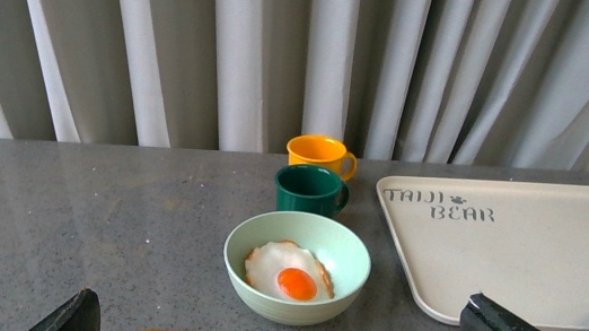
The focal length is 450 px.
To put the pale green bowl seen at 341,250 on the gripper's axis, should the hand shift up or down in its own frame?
Down

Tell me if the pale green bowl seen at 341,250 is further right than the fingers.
Yep

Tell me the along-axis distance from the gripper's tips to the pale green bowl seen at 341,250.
Approximately 11.1 inches

